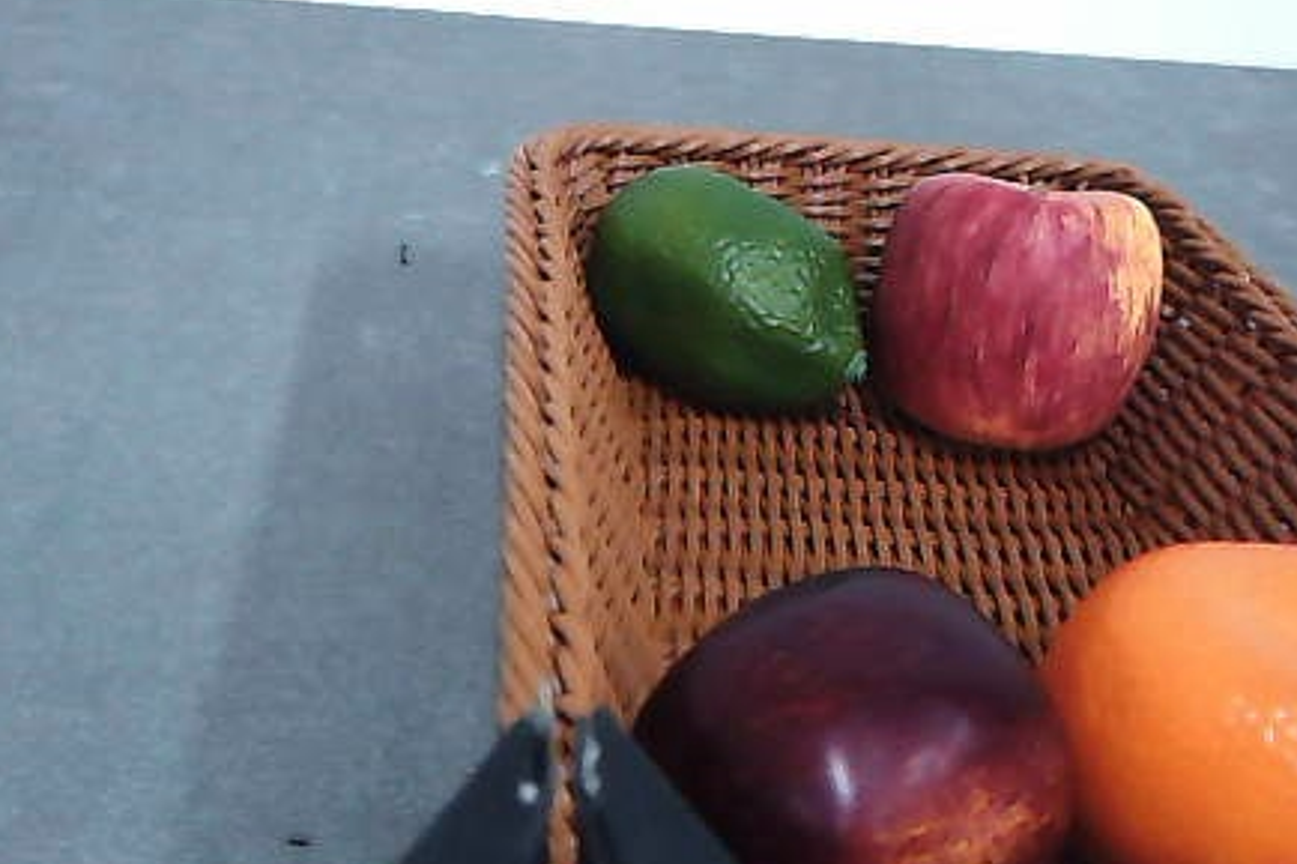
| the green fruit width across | 2.2 inches |
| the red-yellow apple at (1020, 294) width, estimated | 2.7 inches |
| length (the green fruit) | 3.1 inches |
